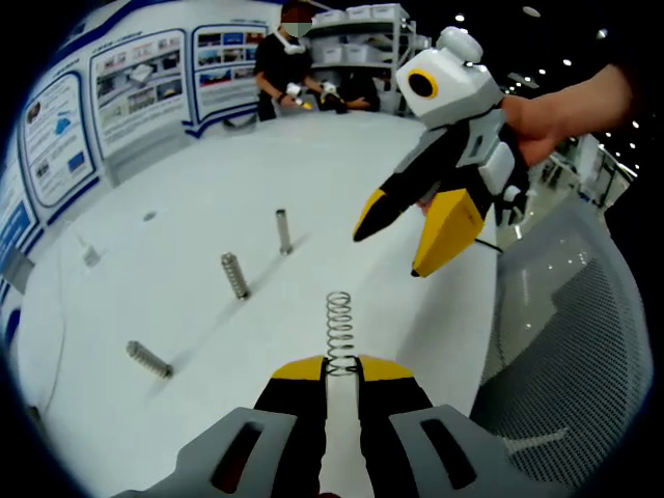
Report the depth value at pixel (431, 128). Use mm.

161 mm, roughly.

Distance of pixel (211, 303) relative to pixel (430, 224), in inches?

roughly 8.8 in

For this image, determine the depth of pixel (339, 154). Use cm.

55.4 cm.

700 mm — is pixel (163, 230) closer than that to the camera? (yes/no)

yes

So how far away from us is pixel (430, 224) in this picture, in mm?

About 111 mm from the camera.

